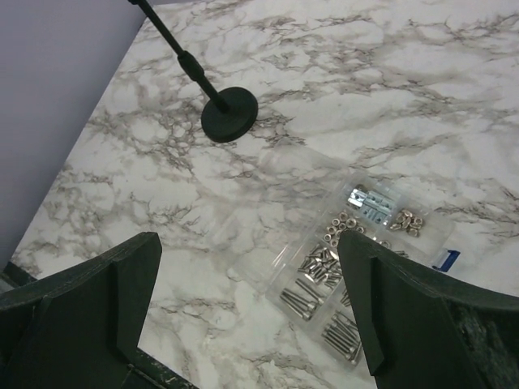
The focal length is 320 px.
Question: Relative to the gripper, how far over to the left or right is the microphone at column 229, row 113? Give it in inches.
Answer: left 1.8

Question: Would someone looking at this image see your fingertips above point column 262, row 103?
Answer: no

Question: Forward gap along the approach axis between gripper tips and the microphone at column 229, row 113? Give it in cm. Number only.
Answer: 38.7

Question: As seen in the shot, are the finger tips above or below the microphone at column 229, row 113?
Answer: below

